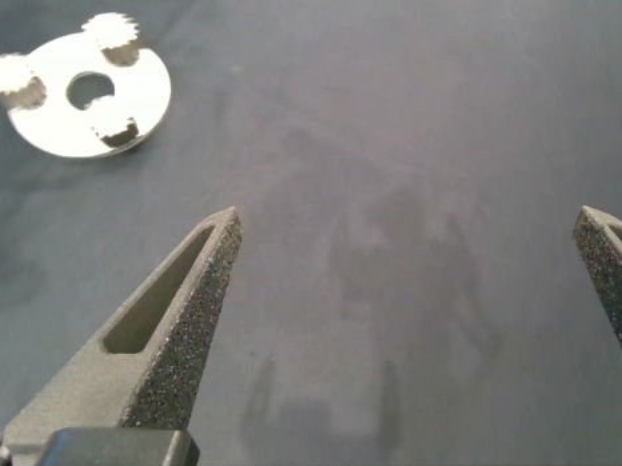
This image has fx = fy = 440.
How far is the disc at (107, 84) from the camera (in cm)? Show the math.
Physical size ≈ 11.0 cm
Edge pixels: (12, 124), (161, 62)
Size in the image = sqrt((161 - 12)^2 + (124 - 62)^2) = 161 px
Distance from the camera = focal length * physical size / size in the image = 440 * 11.0 / 161 = 30.1 cm
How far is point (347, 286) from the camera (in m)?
0.260
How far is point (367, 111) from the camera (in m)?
0.298
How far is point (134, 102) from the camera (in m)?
0.306
